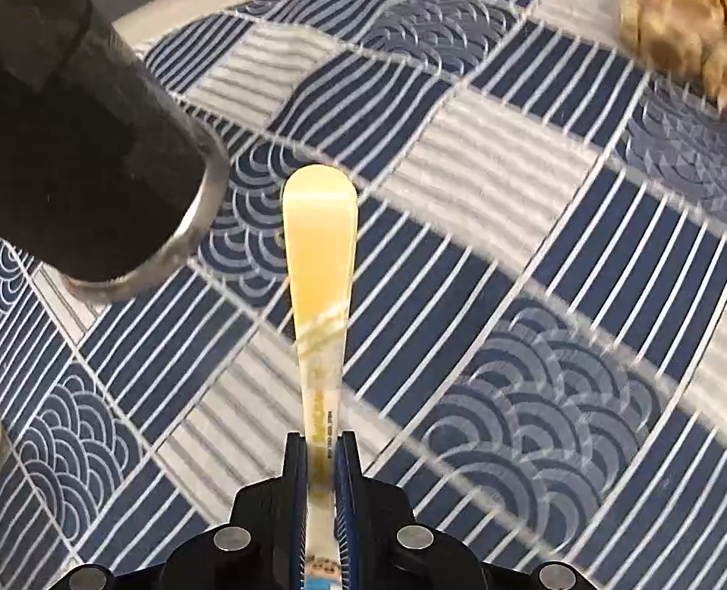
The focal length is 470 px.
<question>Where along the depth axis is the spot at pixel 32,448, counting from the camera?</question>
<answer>0.194 m</answer>
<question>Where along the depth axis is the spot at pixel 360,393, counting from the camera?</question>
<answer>0.171 m</answer>
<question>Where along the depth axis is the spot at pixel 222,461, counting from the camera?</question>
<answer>0.172 m</answer>
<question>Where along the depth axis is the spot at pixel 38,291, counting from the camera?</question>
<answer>0.232 m</answer>
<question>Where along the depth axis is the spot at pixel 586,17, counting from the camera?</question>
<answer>0.213 m</answer>
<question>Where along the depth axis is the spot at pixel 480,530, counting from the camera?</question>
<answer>0.144 m</answer>
